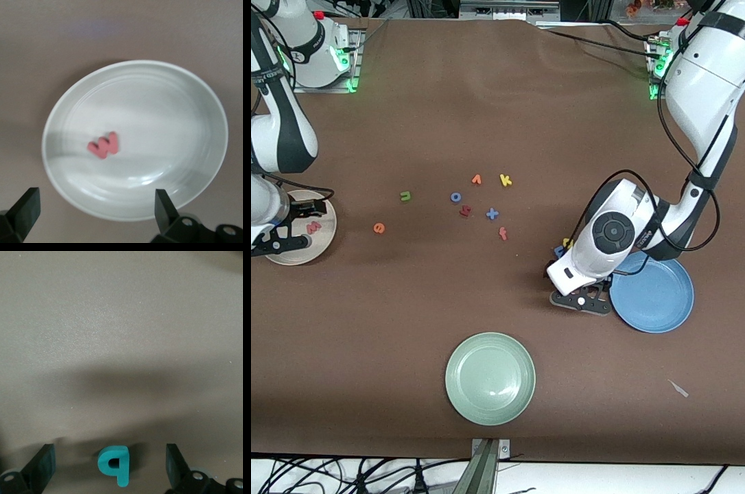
Measure the beige plate seen at x=161, y=116 to point x=69, y=206, straight line. (in cm) Just the number.
17.9
What's the camera's distance to the beige plate seen at x=161, y=116 (cm)? Just the number.
22.0
How far away does point x=141, y=76 sit from the point where this was shot (cm)? Just the number.
19.5
